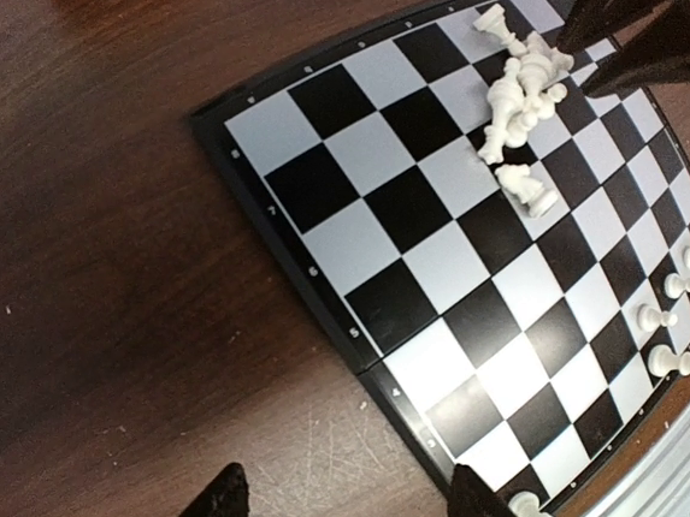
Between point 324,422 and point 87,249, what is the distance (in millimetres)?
146

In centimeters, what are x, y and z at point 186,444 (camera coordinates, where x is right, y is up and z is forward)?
(-7.7, -8.9, 17.2)

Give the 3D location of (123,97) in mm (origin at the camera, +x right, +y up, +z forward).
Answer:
(-119, 87, 185)

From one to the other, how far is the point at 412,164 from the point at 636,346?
0.17m

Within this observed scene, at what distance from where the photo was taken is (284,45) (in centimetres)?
20.0

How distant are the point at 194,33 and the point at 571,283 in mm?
246

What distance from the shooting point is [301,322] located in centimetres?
18.6

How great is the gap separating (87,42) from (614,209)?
32.5 centimetres

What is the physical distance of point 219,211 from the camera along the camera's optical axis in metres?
0.19

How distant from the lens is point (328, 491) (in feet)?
0.58

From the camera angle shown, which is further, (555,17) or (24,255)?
(555,17)

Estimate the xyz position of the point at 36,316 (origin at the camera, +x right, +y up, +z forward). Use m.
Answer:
(-0.160, -0.028, 0.167)

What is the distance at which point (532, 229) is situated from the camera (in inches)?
7.45

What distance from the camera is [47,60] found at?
0.18 m

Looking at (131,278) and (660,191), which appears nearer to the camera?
(131,278)

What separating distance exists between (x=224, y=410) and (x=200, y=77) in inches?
6.68

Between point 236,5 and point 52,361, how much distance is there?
0.22 meters

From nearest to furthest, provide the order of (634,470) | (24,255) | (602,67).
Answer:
(602,67) → (24,255) → (634,470)

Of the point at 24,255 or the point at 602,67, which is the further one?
the point at 24,255

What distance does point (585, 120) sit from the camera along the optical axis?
8.00 inches

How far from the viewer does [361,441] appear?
183 mm

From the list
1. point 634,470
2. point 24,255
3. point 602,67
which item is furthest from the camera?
point 634,470

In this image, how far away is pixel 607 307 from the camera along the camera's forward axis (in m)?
0.19
